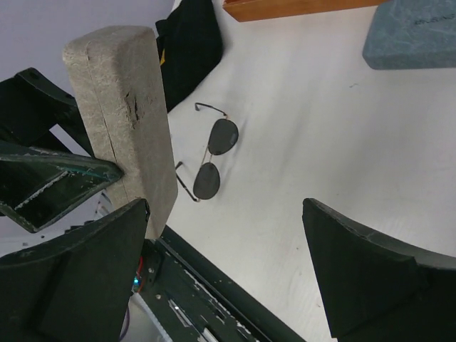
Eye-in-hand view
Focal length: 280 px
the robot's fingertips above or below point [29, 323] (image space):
Above
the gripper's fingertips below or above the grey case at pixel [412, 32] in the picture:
Below
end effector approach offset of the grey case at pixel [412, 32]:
19.8 cm
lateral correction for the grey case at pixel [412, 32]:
Right
